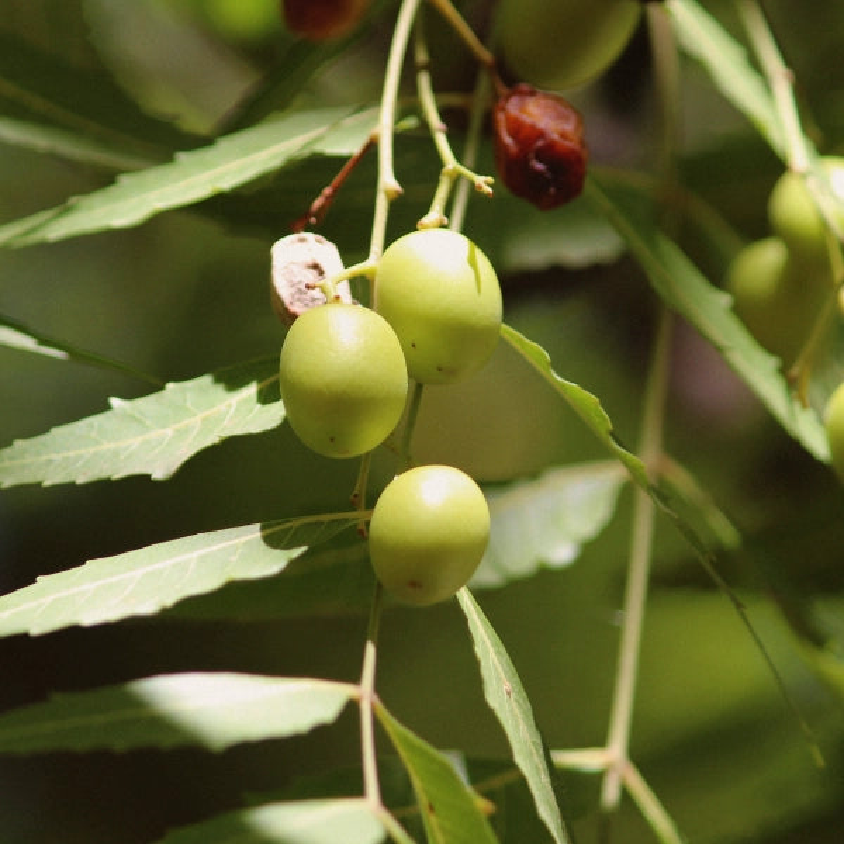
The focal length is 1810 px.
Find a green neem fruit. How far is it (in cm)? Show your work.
Pixel: (439, 304)
Edges: (419, 231), (460, 380)
Apparent size = √((460 - 419)² + (380 - 231)²) = 155 px
Real size ≈ 1.5 cm
Distance = focal length × real size / apparent size = 1810 × 1.5 / 155 = 17.5 cm
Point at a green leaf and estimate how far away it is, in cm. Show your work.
Pixel: (708, 312)
Edges: (592, 180), (826, 459)
Apparent size = √((826 - 592)² + (459 - 180)²) = 364 px
Real size ≈ 4.5 cm
Distance = focal length × real size / apparent size = 1810 × 4.5 / 364 = 22.4 cm
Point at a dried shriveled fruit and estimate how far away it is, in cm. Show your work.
Pixel: (539, 146)
Edges: (518, 85), (560, 204)
Apparent size = √((560 - 518)² + (204 - 85)²) = 126 px
Real size ≈ 1.4 cm
Distance = focal length × real size / apparent size = 1810 × 1.4 / 126 = 20.1 cm
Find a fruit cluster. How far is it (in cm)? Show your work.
Pixel: (374, 393)
Edges: (397, 241), (408, 601)
Apparent size = √((408 - 397)² + (601 - 241)²) = 360 px
Real size ≈ 3.3 cm
Distance = focal length × real size / apparent size = 1810 × 3.3 / 360 = 16.6 cm
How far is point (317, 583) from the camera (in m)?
0.22
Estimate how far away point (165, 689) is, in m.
0.17
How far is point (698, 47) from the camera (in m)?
0.23
